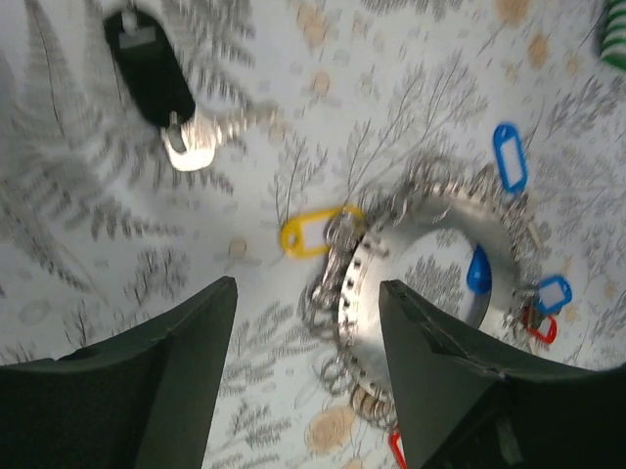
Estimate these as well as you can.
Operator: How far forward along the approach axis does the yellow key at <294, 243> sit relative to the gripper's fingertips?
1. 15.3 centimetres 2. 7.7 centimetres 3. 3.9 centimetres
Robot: 3. 3.9 centimetres
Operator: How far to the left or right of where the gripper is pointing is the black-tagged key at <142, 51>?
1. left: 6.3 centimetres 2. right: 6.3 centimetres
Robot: 1. left: 6.3 centimetres
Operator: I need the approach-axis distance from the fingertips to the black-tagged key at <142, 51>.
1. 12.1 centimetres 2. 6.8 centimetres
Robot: 2. 6.8 centimetres
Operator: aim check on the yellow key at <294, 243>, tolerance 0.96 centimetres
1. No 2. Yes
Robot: 1. No
